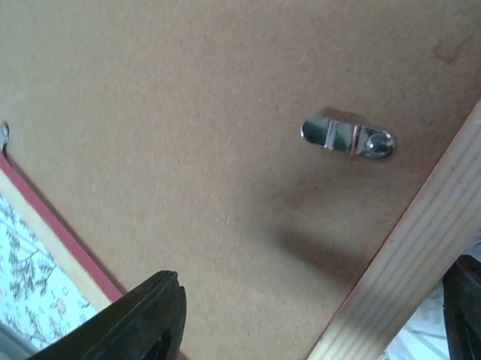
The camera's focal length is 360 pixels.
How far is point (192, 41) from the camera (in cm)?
12.8
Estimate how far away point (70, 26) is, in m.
0.164
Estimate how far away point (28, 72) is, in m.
0.188
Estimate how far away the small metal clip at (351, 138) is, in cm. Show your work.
Physical size ≈ 2.7 cm
Edge pixels: (302, 128), (393, 148)
Size in pixels = sqrt((393 - 302)^2 + (148 - 128)^2) = 93 px
Distance = focal length * physical size / size in pixels = 360 * 2.7 / 93 = 10.5 cm
